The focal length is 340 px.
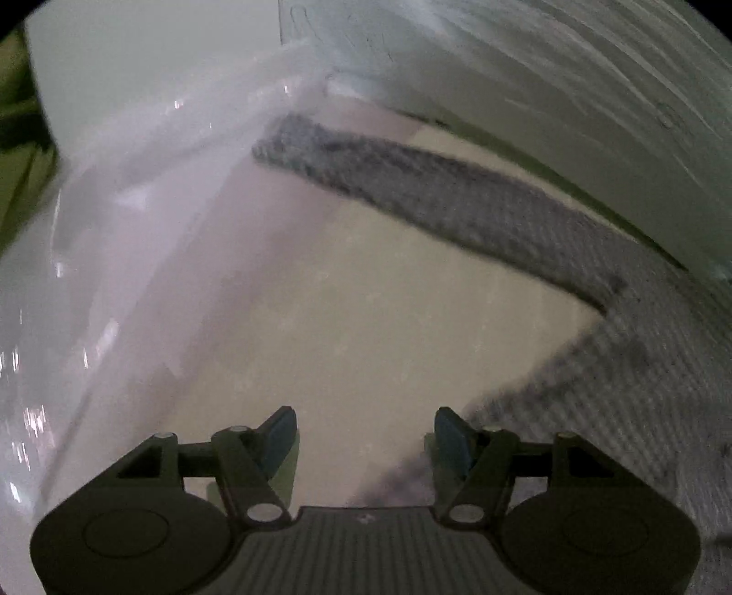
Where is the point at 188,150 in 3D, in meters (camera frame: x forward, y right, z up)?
(0.295, -0.174, 0.187)

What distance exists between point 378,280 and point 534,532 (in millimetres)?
182

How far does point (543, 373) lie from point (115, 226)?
1.109ft

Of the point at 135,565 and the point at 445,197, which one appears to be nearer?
the point at 135,565

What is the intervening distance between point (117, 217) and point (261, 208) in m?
0.131

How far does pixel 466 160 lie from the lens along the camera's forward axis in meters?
0.331

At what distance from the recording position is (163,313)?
18.7 cm

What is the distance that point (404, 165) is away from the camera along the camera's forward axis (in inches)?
11.96

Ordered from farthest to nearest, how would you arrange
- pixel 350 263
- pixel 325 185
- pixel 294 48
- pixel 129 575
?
pixel 294 48 > pixel 325 185 > pixel 350 263 > pixel 129 575

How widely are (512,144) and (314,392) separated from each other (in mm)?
394

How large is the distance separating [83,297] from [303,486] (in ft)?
0.644

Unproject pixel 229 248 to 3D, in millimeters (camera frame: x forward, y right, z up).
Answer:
(222, -86, 55)

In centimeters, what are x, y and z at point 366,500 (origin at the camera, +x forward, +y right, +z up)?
(14.3, 0.6, -8.0)

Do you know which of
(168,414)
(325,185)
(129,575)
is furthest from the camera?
(325,185)

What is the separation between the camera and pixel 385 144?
1.080 feet

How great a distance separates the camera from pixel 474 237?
246 millimetres

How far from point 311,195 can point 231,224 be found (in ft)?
0.230

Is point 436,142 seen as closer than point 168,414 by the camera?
No

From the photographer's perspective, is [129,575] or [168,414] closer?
[129,575]

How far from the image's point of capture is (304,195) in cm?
26.3

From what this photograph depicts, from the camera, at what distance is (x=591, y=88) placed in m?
0.220

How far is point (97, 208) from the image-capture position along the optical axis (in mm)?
211

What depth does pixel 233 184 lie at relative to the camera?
0.877 feet
